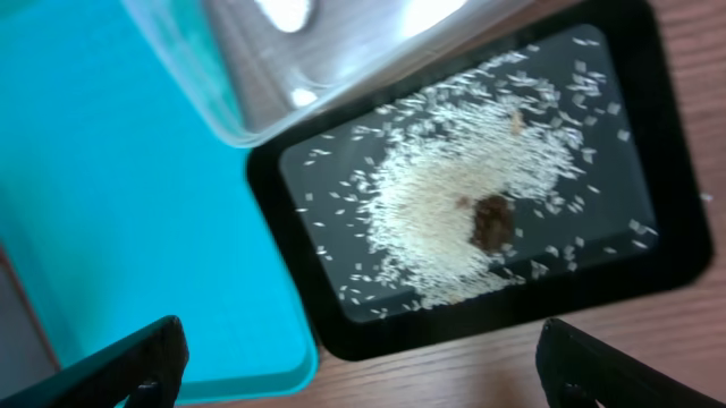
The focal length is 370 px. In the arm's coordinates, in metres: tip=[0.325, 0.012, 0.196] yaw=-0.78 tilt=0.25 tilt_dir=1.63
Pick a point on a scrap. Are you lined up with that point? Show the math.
Scrap: at (491, 222)
Spot straight below the gripper: (410, 181)
Error right in the image ≈ 0.060 m
Error up in the image ≈ -0.022 m
Image right, in the arm's axes = (cos(yaw), sin(yaw)) = (cos(-0.78), sin(-0.78)) = (0.711, -0.703)
Image up, in the arm's axes = (-sin(yaw), cos(yaw)) = (0.703, 0.711)
Move = error right × image right + error up × image up = 0.060 × (0.711, -0.703) + (-0.022) × (0.703, 0.711) = (0.027, -0.058) m
New position = tip + move = (0.325, 0.012) + (0.027, -0.058) = (0.352, -0.046) m
Length of the move = √(0.027² + (-0.058)²) = 0.064 m
Lined up (within 0.02 m)? 0.064 ≥ 0.02, so no
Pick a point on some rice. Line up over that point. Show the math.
Rice: at (454, 215)
Spot straight below the gripper: (410, 181)
Error right in the image ≈ 0.035 m
Error up in the image ≈ -0.024 m
Image right, in the arm's axes = (cos(yaw), sin(yaw)) = (cos(-0.78), sin(-0.78)) = (0.711, -0.703)
Image up, in the arm's axes = (-sin(yaw), cos(yaw)) = (0.703, 0.711)
Move = error right × image right + error up × image up = 0.035 × (0.711, -0.703) + (-0.024) × (0.703, 0.711) = (0.008, -0.042) m
New position = tip + move = (0.325, 0.012) + (0.008, -0.042) = (0.333, -0.030) m
Length of the move = √(0.008² + (-0.042)²) = 0.043 m
Lined up before moving (within 0.02 m)? 0.043 ≥ 0.02, so no
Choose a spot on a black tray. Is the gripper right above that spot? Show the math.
Black tray: at (669, 272)
Spot straight below the gripper: (410, 181)
Error right in the image ≈ 0.175 m
Error up in the image ≈ -0.049 m
Image right, in the arm's axes = (cos(yaw), sin(yaw)) = (cos(-0.78), sin(-0.78)) = (0.711, -0.703)
Image up, in the arm's axes = (-sin(yaw), cos(yaw)) = (0.703, 0.711)
Move = error right × image right + error up × image up = 0.175 × (0.711, -0.703) + (-0.049) × (0.703, 0.711) = (0.090, -0.158) m
New position = tip + move = (0.325, 0.012) + (0.090, -0.158) = (0.415, -0.146) m
Length of the move = √(0.090² + (-0.158)²) = 0.182 m
Lined up (within 0.02 m)? 0.182 ≥ 0.02, so no
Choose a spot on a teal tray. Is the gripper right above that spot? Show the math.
Teal tray: at (114, 204)
Spot straight below the gripper: (410, 181)
Error right in the image ≈ -0.281 m
Error up in the image ≈ -0.035 m
Image right, in the arm's axes = (cos(yaw), sin(yaw)) = (cos(-0.78), sin(-0.78)) = (0.711, -0.703)
Image up, in the arm's axes = (-sin(yaw), cos(yaw)) = (0.703, 0.711)
Move = error right × image right + error up × image up = -0.281 × (0.711, -0.703) + (-0.035) × (0.703, 0.711) = (-0.224, 0.173) m
New position = tip + move = (0.325, 0.012) + (-0.224, 0.173) = (0.101, 0.185) m
Length of the move = √((-0.224)² + 0.173²) = 0.283 m
Lined up (within 0.02 m)? 0.283 ≥ 0.02, so no
